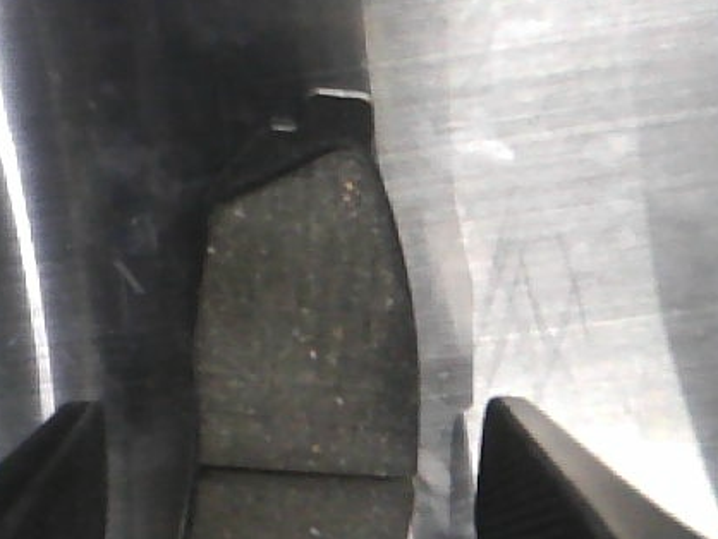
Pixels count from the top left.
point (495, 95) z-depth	12.8 centimeters
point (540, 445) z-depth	10.3 centimeters
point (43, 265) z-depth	13.0 centimeters
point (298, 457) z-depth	12.7 centimeters
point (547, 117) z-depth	12.9 centimeters
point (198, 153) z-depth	12.7 centimeters
